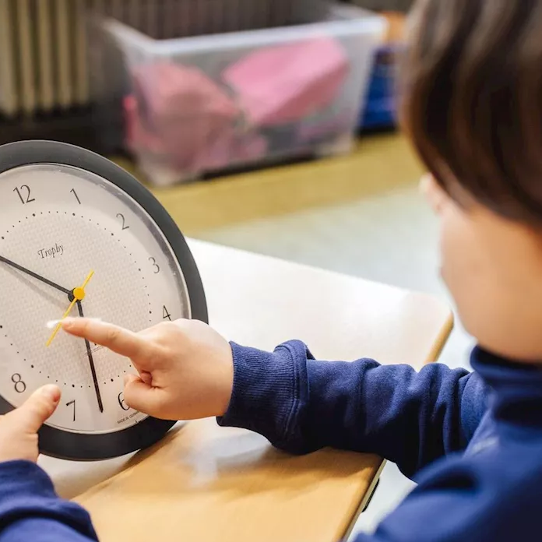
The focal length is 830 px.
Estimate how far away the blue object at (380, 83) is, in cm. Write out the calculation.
Edge pixels: (383, 44), (383, 130)
Actual size ~ 33.0 cm
Apparent size = 130 - 44 = 86 px
Depth = focal length * actual size / apparent size = 830 * 33.0 / 86 = 318.5 cm
